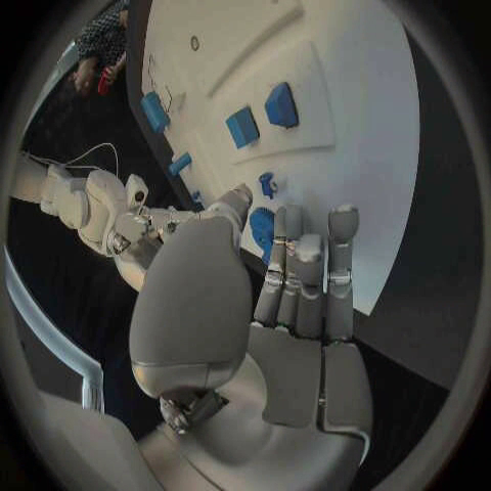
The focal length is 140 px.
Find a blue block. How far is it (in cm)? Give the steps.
Location: (242, 127)
Edges: (236, 113), (249, 142)
Apparent size = √((249 - 236)² + (142 - 113)²) = 32 px
True size ≈ 2.0 cm
Depth = focal length · true size / apparent size = 140 · 2.0 / 32 = 8.8 cm
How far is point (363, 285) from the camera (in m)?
0.111
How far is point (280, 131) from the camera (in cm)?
8.2
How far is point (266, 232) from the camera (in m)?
0.158
